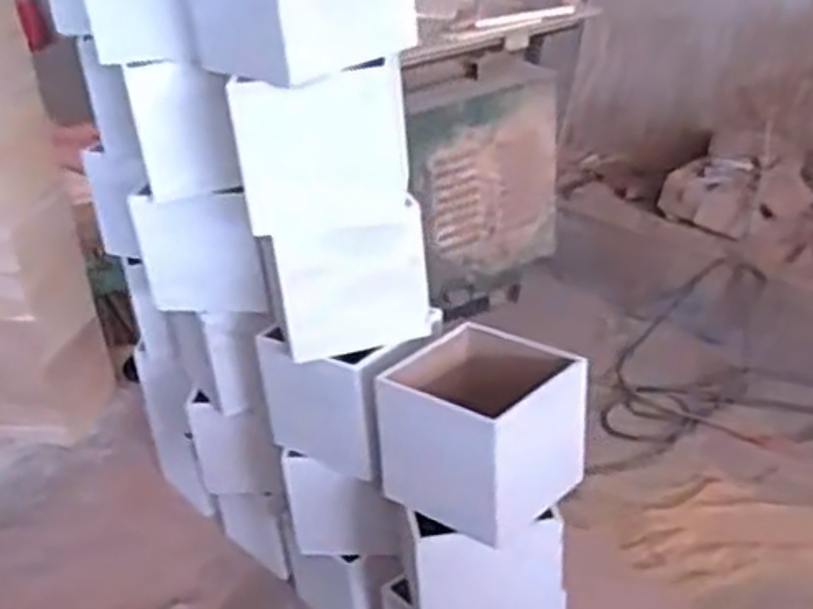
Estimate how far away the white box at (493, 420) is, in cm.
75.4
